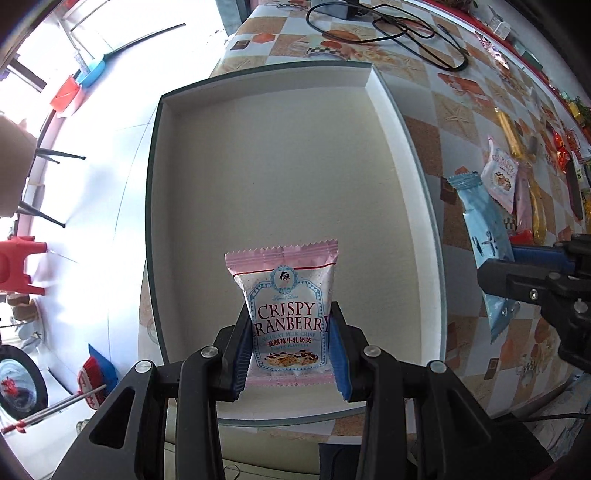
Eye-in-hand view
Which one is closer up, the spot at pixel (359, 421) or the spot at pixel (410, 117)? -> The spot at pixel (359, 421)
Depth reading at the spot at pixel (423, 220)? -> 155 mm
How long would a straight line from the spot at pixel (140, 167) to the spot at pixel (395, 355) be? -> 1058 mm
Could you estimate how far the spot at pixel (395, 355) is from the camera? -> 166 mm
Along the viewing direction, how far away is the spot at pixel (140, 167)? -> 774 mm
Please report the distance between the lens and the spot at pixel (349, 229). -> 178 mm
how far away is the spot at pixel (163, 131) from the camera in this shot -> 169 mm
